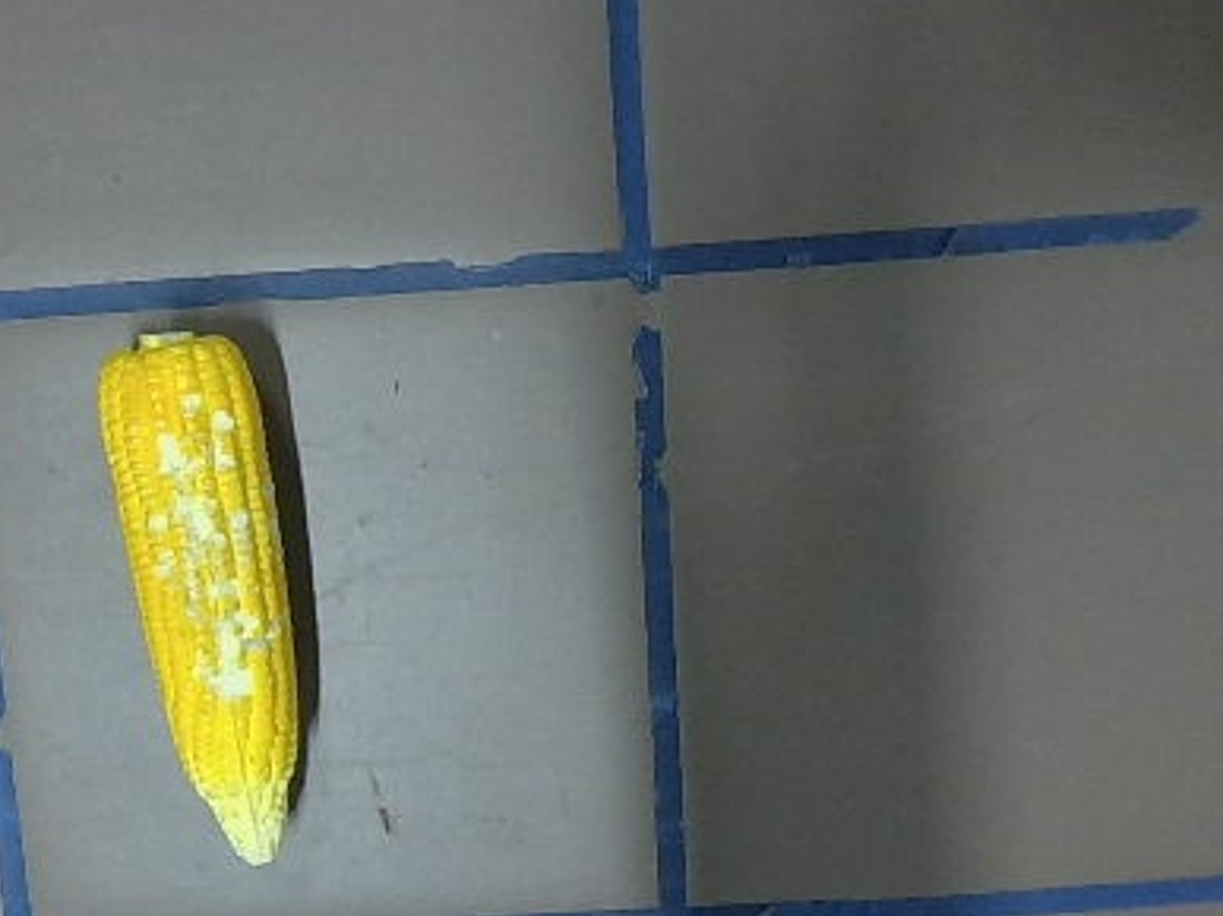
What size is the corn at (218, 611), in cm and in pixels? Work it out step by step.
Physical size: about 18.3 cm
Opposite edges: (163, 335), (268, 862)
Size in the image = sqrt((268 - 163)^2 + (862 - 335)^2) = 537 px
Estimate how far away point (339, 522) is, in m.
0.510
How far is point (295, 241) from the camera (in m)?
0.491
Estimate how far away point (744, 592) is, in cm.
51.1
